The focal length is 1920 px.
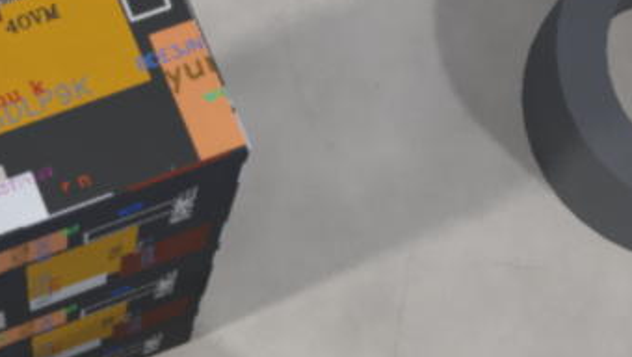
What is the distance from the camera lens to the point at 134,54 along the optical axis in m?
0.41

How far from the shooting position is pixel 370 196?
24.80 inches

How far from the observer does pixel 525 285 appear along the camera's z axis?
62.8 centimetres

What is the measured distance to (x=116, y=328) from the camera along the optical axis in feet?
1.76
